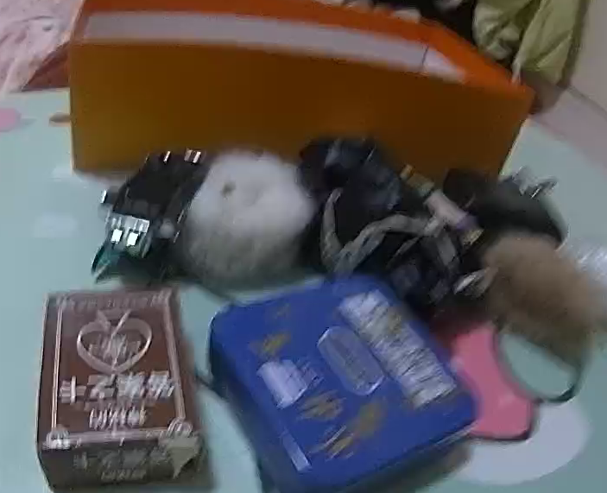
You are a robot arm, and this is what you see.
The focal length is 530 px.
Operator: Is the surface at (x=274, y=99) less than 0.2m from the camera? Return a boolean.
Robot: False
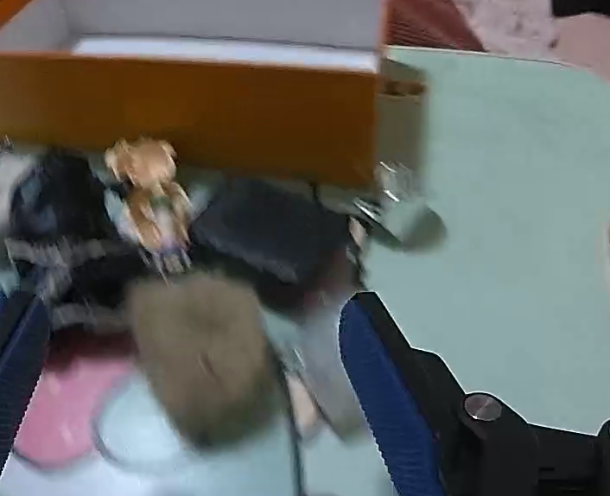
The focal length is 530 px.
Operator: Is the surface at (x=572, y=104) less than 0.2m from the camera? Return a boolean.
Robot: False
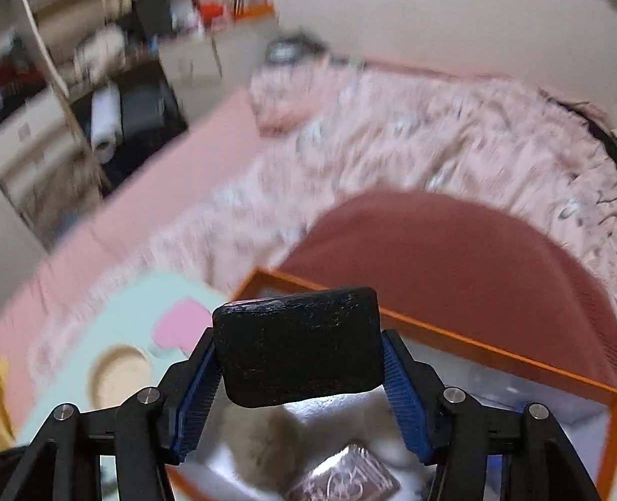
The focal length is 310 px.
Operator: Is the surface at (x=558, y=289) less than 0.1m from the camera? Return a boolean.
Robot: False
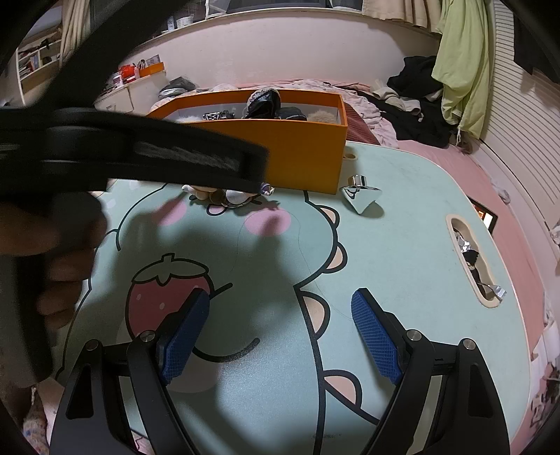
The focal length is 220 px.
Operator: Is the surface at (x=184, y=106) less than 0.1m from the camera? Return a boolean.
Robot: False
